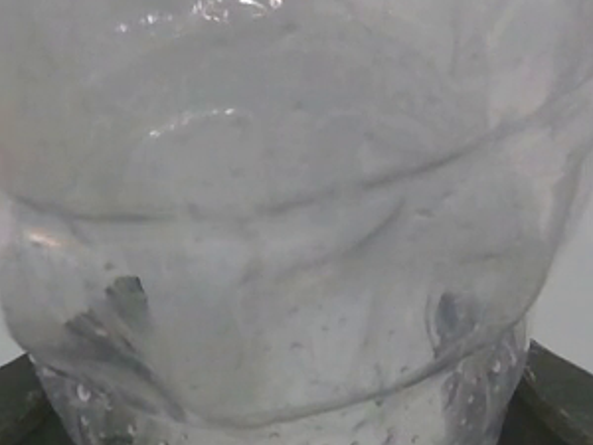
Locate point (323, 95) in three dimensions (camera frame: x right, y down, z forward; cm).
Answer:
(1.0, -4.9, 29.8)

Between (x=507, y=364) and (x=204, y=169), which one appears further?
(x=204, y=169)

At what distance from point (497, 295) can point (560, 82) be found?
94mm

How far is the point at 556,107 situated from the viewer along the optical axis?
321mm

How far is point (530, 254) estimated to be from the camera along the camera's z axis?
0.312 meters

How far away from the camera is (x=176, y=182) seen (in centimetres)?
29.1

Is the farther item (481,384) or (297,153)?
(297,153)

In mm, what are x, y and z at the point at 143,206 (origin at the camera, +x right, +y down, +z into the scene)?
(-57, -6, 290)

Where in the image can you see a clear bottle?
(263, 133)

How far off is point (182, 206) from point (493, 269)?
0.125 metres

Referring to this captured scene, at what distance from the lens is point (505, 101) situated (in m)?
0.312

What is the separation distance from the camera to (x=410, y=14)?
1.000 ft

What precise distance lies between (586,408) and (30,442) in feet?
0.209

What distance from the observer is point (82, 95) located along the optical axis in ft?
0.973

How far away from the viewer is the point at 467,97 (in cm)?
30.8

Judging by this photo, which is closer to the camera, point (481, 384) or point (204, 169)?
point (481, 384)

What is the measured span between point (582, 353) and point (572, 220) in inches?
2.18

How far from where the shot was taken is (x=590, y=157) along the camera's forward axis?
0.327m
